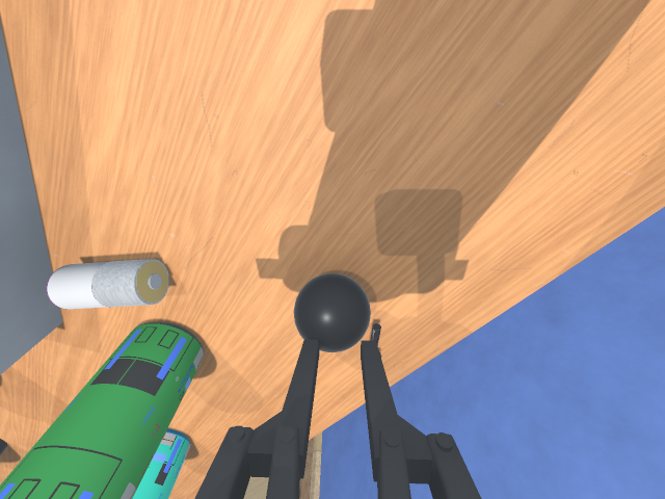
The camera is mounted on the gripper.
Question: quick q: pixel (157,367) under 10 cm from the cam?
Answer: no

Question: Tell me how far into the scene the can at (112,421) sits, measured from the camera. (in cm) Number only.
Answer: 12.7

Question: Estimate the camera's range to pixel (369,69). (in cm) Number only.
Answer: 9.9

